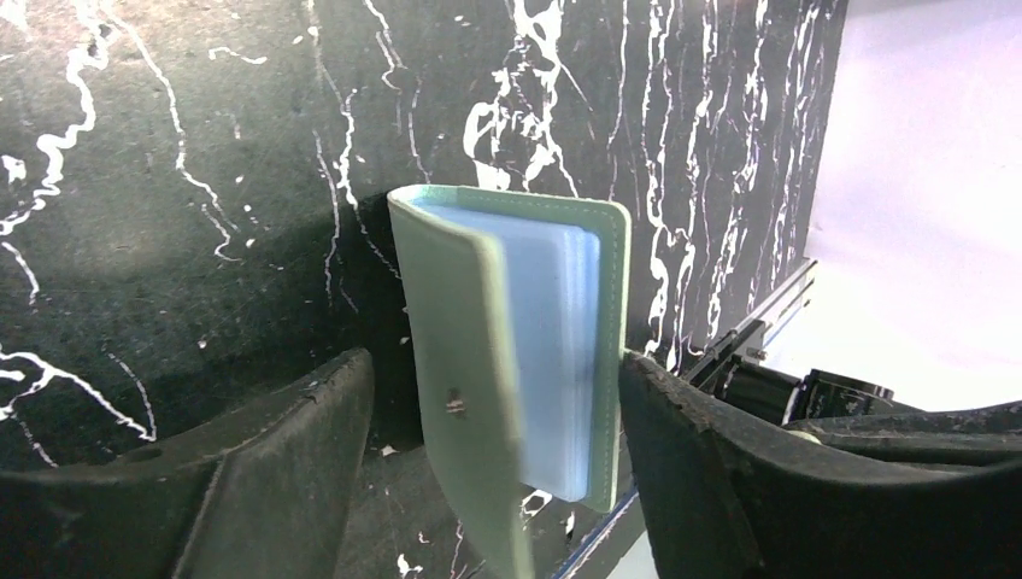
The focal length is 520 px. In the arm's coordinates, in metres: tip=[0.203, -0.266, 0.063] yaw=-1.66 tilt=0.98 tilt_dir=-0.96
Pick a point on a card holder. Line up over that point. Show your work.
Card holder: at (483, 350)
Where the gripper would land: (430, 332)
Offset right in the picture ≈ -0.012 m, after correcting for the viewing angle (in raw pixels, the point is right of the landing spot)
Offset up in the picture ≈ 0.008 m, after correcting for the viewing angle (in raw pixels, the point is below the landing spot)
Picture right, in the arm's axes = (cos(yaw), sin(yaw)) = (cos(-1.66), sin(-1.66)) = (-0.089, -0.996)
Picture up, in the arm's axes = (-sin(yaw), cos(yaw)) = (0.996, -0.089)
Move = offset right · picture right + offset up · picture up = -0.012 · (-0.089, -0.996) + 0.008 · (0.996, -0.089) = (0.009, 0.011) m
Goal = tip + move = (0.203, -0.266) + (0.009, 0.011) = (0.212, -0.255) m
Length of the move = √(0.009² + 0.011²) = 0.014 m
Lined up before moving (within 0.02 m)? 0.014 < 0.02, so yes
